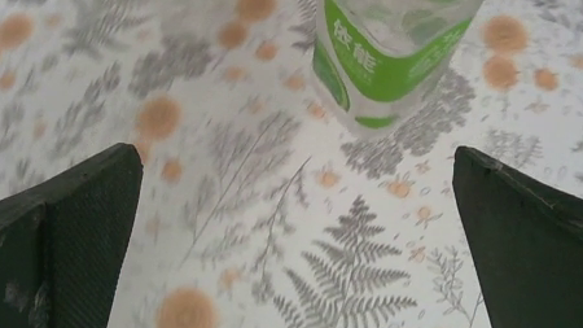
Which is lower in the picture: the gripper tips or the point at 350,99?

the gripper tips

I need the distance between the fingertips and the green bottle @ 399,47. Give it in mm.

70 mm

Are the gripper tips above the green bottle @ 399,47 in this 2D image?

no

